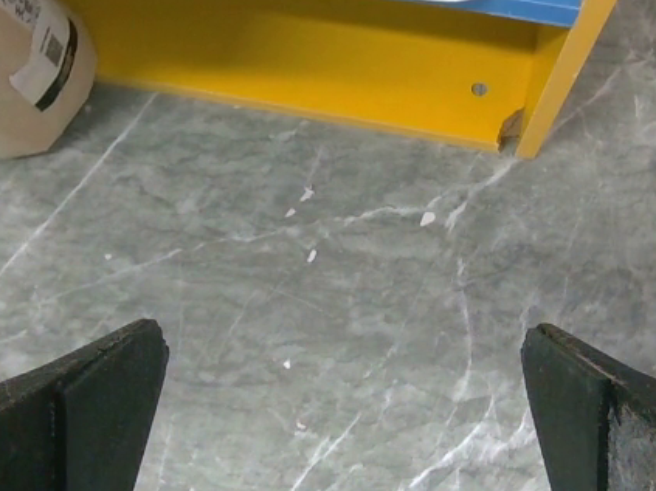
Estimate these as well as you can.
For this image, determine the depth of the marbled table seen at (372, 281). 14.5 inches
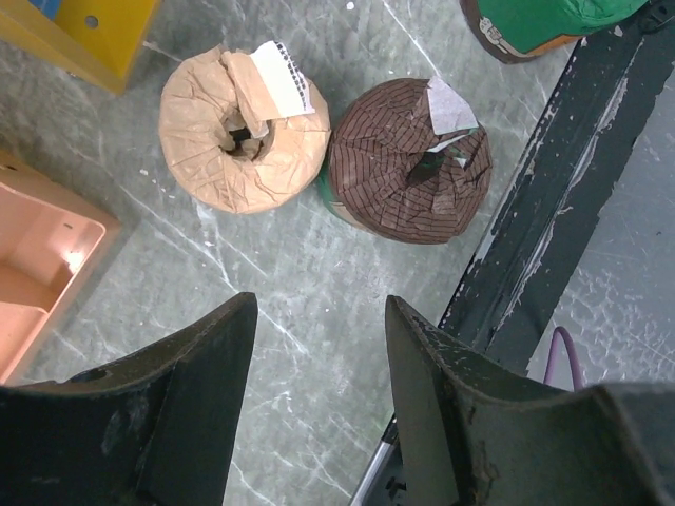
For this image, determine the depth of the peach slotted file organizer seen at (42, 264). 13.9 inches
